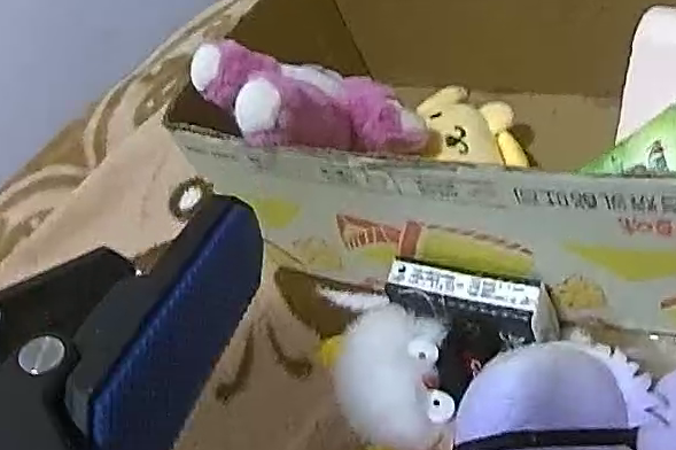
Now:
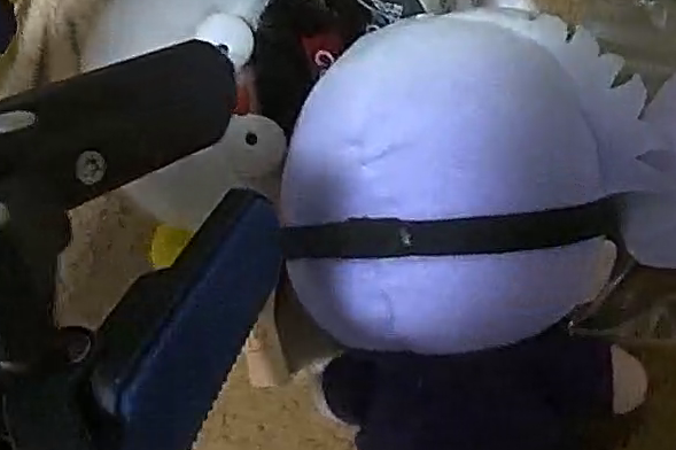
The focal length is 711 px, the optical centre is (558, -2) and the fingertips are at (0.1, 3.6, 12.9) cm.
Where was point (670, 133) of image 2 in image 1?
[665, 399]
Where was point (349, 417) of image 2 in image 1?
out of view
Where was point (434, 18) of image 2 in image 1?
[542, 345]
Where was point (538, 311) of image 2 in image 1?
out of view
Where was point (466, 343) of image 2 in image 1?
out of view
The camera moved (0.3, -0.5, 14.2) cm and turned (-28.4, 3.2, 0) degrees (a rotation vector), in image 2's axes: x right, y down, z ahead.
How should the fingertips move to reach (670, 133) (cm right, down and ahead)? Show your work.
Same point in image 1: (665, 399)
Lens distortion: too large to triangulate
Depth ≈ 13.6 cm
Right of the camera = (x - centre x) × depth / focal length = (670 - 558) × 13.6 / 711 = 2.1 cm
Down from the camera = (y - centre y) × depth / focal length = (133 - (-2)) × 13.6 / 711 = 2.6 cm
From the fingertips = (right, down, depth) - fingertips = (2.1, 2.6, 13.6) - (0.1, 3.6, 12.9) = (2.0, -1.0, 0.7) cm
If I closed now, would that point be between the fingertips? maybe
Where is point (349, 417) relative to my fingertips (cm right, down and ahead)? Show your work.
Same point in image 1: out of view, so can't triangulate
Depth ≈ 12.1 cm
Right of the camera ≈ -4.2 cm
Down from the camera ≈ 8.5 cm
From the fingertips = (right, down, depth) - fingertips = (-4.2, 8.5, 12.1) - (0.1, 3.6, 12.9) = (-4.3, 4.9, -0.8) cm
If I closed now, would that point be between the fingertips? no
